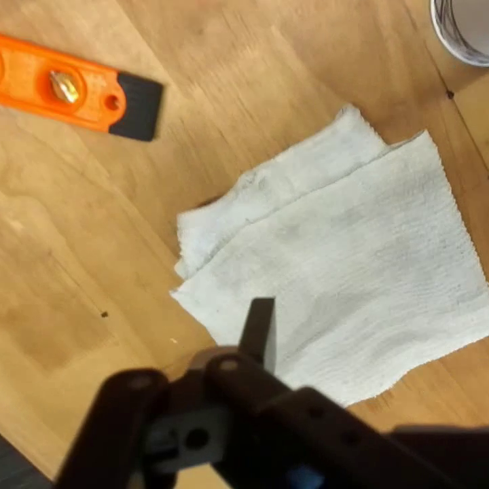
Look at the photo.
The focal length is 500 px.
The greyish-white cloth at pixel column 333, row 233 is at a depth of 35.7 centimetres.
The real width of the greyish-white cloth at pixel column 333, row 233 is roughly 20.9 centimetres.
